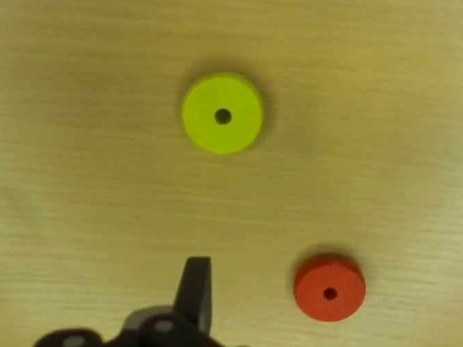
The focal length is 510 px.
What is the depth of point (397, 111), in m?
0.232
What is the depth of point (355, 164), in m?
0.244
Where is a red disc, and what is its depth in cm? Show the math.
Pixel: (318, 292)
Opposite edges: (293, 287), (365, 287)
Size in the image = 365 − 293 = 72 px
True size ≈ 3.7 cm
Distance from the camera = focal length × true size / size in the image = 510 × 3.7 / 72 = 26.2 cm
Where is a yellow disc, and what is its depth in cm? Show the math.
Pixel: (204, 115)
Opposite edges: (181, 113), (264, 113)
Size in the image = 264 − 181 = 83 px
True size ≈ 3.7 cm
Distance from the camera = focal length × true size / size in the image = 510 × 3.7 / 83 = 22.7 cm
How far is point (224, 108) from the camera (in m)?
0.225
